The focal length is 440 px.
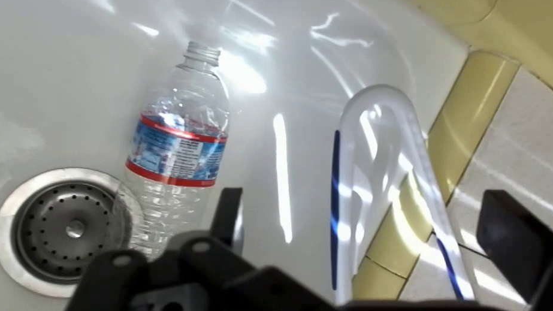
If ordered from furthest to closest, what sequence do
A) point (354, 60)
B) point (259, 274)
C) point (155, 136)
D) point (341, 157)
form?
point (155, 136)
point (354, 60)
point (341, 157)
point (259, 274)

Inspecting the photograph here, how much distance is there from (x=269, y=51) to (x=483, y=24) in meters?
0.17

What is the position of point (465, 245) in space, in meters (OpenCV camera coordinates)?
(0.115, 0.055, 0.267)

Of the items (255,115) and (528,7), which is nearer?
(528,7)

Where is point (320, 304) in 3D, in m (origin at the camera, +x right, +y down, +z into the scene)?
(0.009, 0.029, 0.086)

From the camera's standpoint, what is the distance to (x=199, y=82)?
317 millimetres

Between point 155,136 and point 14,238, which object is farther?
point 14,238

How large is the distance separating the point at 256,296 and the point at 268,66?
11.34 inches

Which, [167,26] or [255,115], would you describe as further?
[255,115]

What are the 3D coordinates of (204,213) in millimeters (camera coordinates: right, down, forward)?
(-59, 47, 355)

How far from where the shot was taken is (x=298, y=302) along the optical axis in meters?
0.09

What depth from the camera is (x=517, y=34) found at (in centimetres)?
23.4

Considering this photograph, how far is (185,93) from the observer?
311 millimetres

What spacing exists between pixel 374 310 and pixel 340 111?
0.715 ft

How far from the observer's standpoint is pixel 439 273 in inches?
10.34

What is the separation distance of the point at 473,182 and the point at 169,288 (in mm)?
205

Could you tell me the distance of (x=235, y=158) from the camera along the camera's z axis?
37.1cm

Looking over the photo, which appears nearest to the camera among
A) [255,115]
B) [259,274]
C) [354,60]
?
[259,274]

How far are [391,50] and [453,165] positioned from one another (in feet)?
0.25

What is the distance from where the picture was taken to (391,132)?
0.854ft

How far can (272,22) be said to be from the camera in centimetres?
33.6

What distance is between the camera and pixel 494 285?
0.28 metres

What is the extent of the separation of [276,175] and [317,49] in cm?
10.9
